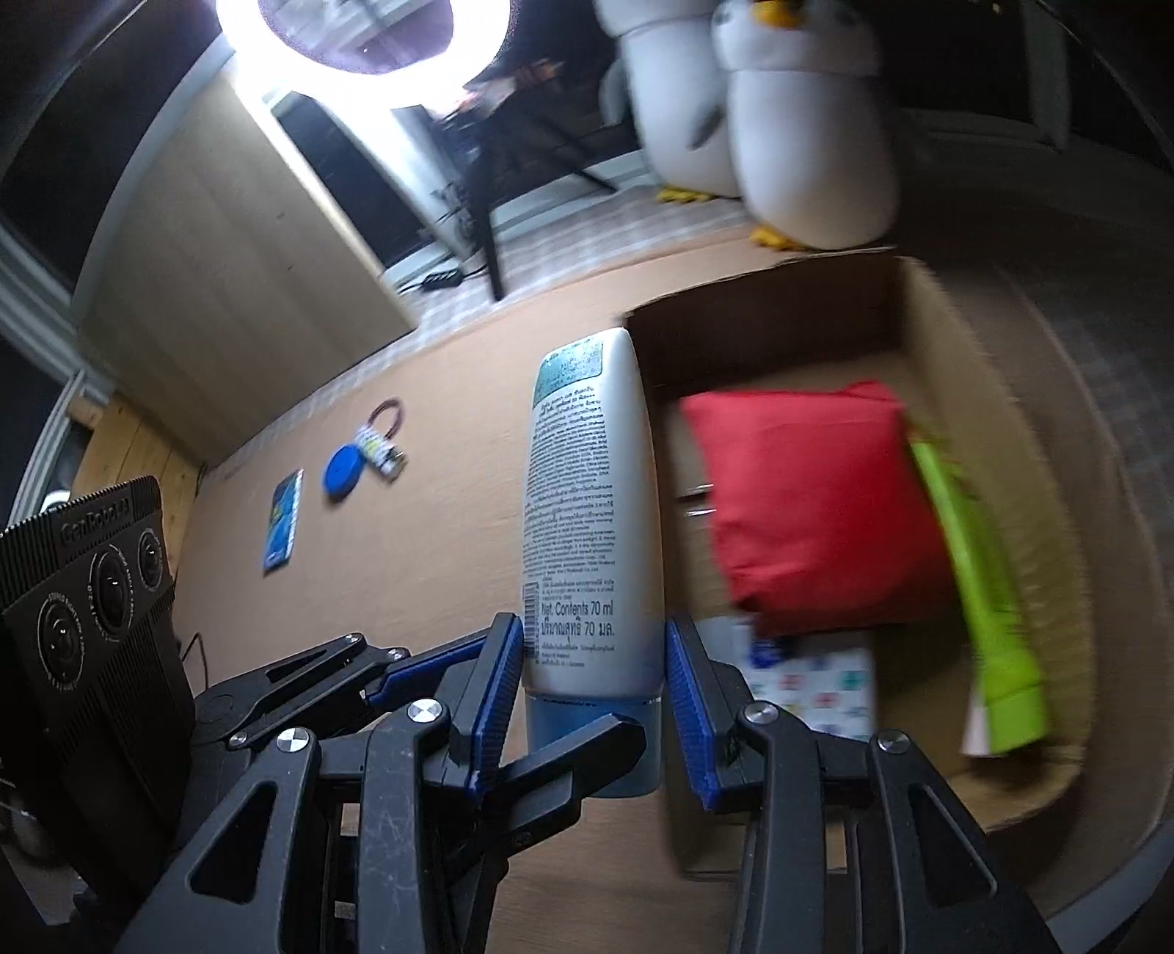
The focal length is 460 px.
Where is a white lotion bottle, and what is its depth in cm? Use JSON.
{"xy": [593, 571], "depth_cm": 11.3}
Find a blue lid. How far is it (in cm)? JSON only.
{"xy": [344, 468], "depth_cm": 37.5}
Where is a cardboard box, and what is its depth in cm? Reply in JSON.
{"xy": [821, 323], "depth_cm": 22.2}
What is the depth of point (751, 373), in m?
0.25
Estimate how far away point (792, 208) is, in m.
0.24
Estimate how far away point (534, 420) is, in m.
0.14
